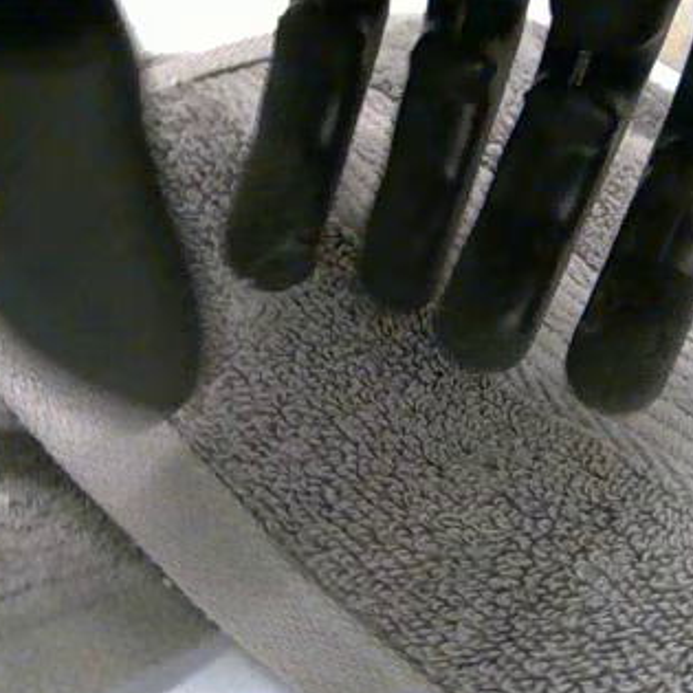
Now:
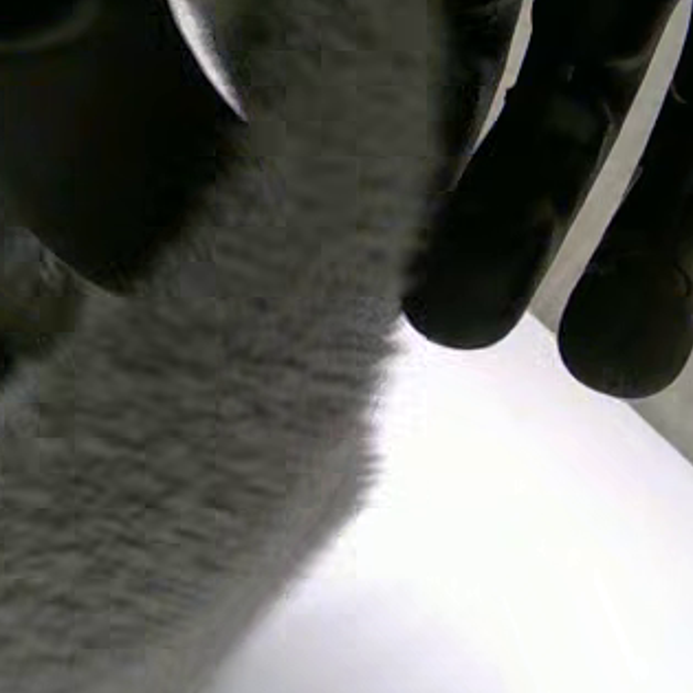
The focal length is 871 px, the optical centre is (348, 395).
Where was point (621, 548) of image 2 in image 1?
out of view
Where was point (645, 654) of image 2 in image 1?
out of view
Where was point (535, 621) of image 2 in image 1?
out of view
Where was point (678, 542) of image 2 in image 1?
out of view
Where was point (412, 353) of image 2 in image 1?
out of view
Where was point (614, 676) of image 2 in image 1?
out of view
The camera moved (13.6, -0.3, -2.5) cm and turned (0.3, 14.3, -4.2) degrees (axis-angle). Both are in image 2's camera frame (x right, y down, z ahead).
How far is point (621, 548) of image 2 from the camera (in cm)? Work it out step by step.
Match in image 1: out of view, so can't triangulate
Depth: about 52.0 cm
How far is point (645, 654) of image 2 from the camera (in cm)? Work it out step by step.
Match in image 1: out of view, so can't triangulate
Depth: about 45.6 cm
